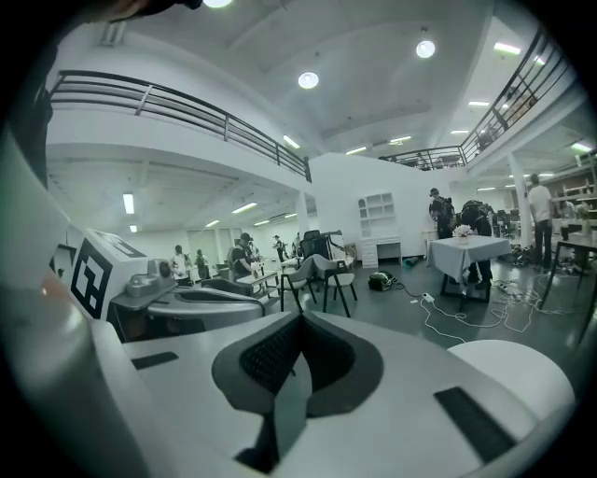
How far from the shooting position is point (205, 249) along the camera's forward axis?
547.0cm

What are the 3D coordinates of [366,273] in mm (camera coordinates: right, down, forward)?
(1605, 812, 3197)

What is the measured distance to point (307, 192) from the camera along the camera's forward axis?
14.204 feet

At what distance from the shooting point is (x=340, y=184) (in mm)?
4175

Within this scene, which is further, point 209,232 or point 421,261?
point 209,232

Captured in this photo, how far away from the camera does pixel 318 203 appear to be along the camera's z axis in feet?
15.130

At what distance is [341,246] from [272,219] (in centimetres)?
379.5

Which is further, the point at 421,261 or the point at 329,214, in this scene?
the point at 329,214

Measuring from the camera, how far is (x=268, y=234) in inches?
247.60

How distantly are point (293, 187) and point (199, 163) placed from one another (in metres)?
2.379

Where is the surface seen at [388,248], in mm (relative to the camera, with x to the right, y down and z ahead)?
(2583, 264, 3721)

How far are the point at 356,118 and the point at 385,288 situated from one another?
22.419 ft

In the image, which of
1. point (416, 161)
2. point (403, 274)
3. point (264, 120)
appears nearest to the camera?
point (403, 274)

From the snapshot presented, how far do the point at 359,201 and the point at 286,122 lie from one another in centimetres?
419.2

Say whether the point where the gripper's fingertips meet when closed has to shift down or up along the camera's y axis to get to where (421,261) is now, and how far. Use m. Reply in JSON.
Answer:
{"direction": "down", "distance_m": 0.527}

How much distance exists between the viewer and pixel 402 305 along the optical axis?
155.4 centimetres

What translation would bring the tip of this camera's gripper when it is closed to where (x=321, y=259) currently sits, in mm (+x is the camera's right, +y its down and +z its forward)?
(320, 234, 1952)

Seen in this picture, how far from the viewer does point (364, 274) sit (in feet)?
10.303

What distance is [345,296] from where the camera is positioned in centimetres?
224.3

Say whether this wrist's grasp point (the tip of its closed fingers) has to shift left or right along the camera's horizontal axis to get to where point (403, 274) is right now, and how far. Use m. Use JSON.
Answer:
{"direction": "right", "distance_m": 2.240}

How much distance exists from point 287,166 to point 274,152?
61.0 centimetres

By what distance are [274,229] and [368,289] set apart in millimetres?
4725

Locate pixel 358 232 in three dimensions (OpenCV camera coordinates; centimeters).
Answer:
(176.2, -20.6, 405.4)

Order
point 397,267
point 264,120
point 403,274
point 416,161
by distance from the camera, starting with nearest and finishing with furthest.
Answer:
point 403,274
point 397,267
point 264,120
point 416,161

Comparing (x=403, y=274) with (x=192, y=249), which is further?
(x=192, y=249)

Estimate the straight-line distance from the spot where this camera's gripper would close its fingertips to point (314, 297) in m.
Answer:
2.326

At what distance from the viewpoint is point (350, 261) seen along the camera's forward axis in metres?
2.695
